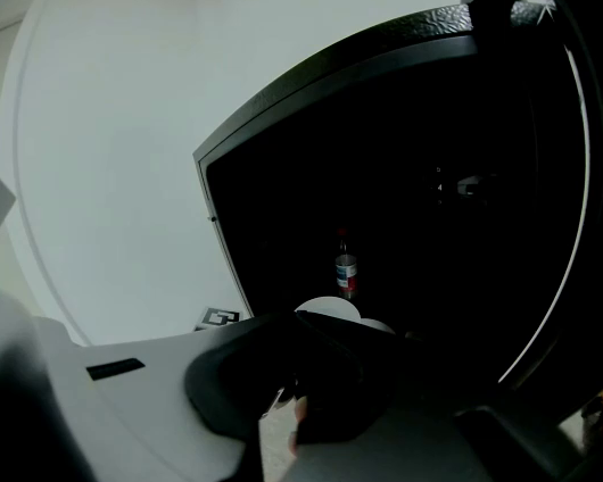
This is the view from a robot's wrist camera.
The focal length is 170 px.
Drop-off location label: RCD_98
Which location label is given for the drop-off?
RCD_98
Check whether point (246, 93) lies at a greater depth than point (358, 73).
Yes
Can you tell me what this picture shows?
A wide-angle view past a gripper shows a dark, black-framed area against a pale surface, with a small red-capped bottle in it and a black-and-white marker nearby.
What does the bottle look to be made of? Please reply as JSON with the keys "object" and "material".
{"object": "bottle", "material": "clear plastic"}
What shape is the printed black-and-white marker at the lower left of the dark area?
It looks like a flat four-sided tag, roughly square but seen at an angle.
